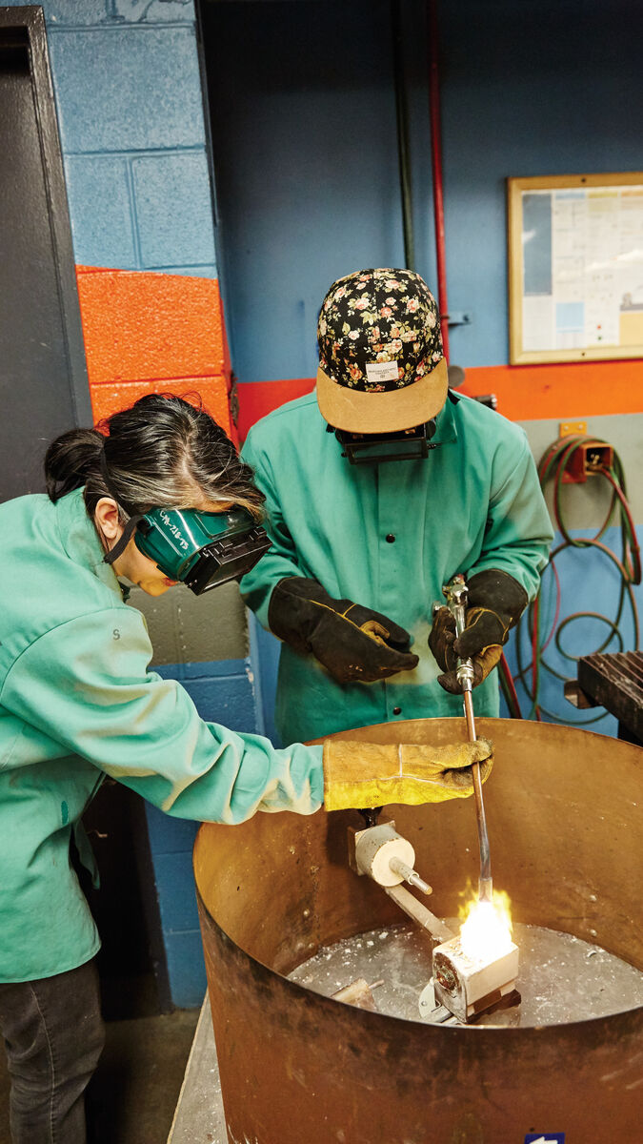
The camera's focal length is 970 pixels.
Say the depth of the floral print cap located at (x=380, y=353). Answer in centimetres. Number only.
143.3

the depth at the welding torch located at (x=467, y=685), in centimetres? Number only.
144.0

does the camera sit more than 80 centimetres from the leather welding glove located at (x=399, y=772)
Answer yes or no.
Yes

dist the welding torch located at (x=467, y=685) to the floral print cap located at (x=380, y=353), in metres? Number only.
0.511

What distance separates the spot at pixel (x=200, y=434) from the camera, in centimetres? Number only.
131.8

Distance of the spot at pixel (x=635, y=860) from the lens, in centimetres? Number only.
151.8

